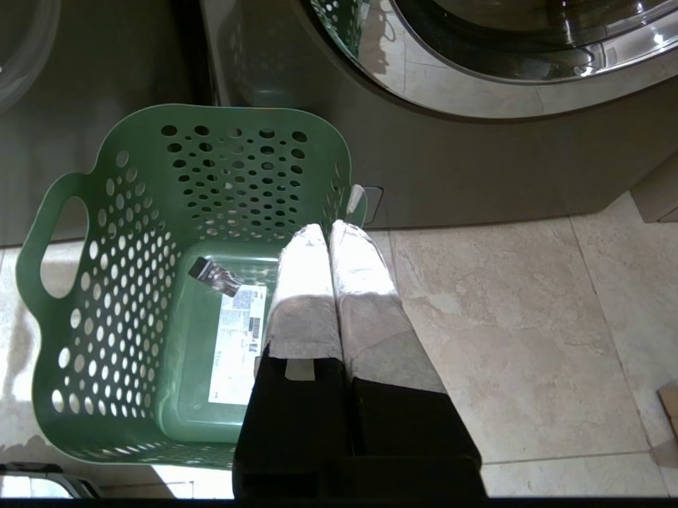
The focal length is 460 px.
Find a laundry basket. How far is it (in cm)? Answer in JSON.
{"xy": [211, 178], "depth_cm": 64.2}
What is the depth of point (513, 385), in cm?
70.5
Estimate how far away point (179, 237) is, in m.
0.727
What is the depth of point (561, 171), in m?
0.675
